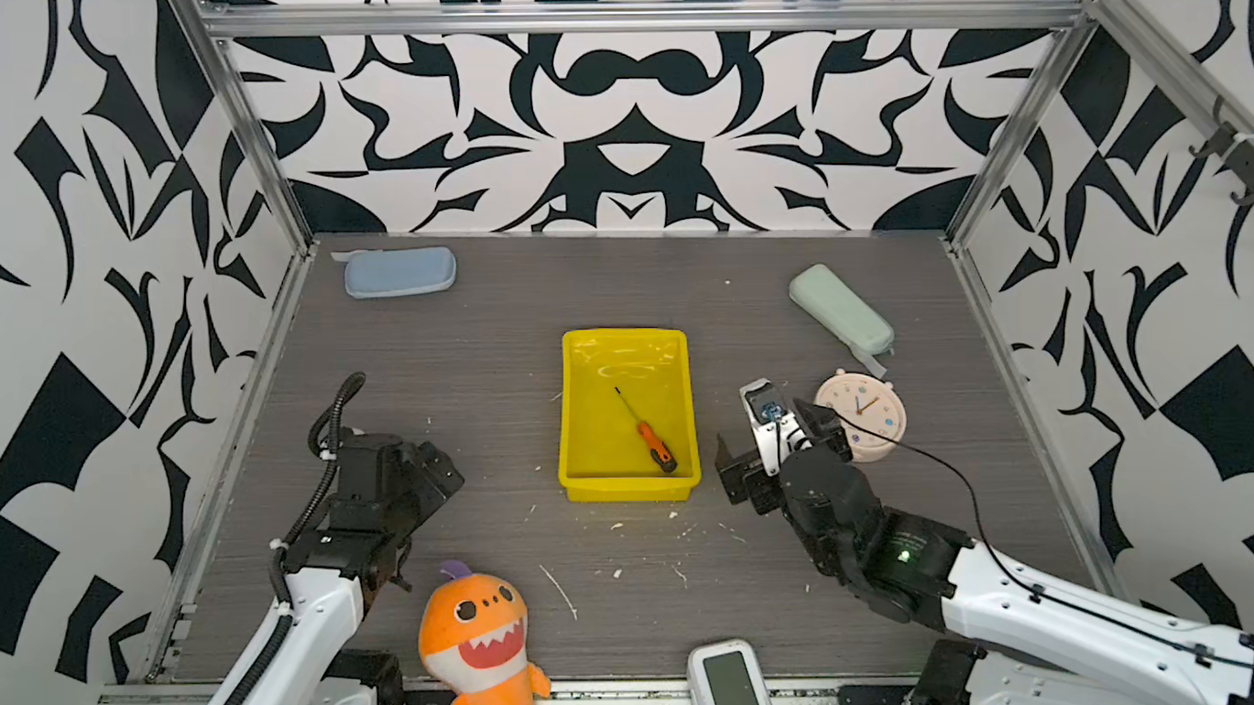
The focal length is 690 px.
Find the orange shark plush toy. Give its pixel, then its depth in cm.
(473, 628), 74.5 cm
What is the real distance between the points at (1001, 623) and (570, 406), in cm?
54.6
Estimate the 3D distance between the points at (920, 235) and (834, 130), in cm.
28.9
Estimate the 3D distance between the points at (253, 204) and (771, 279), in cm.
86.9
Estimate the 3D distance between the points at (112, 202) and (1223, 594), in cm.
131.6
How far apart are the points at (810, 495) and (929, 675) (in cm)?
27.9
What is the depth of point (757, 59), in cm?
102.6
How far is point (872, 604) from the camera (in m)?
0.584
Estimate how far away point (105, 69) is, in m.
0.795
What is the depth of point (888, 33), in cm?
99.4
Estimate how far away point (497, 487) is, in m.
0.955
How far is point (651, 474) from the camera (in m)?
0.937
